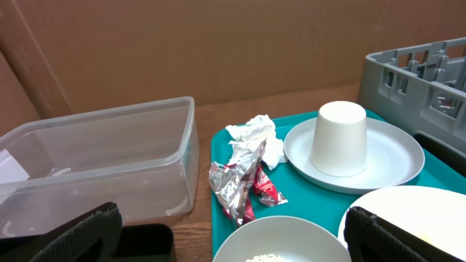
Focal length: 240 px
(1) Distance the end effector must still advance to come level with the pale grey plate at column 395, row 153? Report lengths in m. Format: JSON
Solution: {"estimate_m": 0.23}
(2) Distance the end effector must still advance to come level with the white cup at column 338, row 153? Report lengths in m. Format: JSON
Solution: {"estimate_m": 0.19}
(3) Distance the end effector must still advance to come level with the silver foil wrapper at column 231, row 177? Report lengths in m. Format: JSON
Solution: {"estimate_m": 0.17}
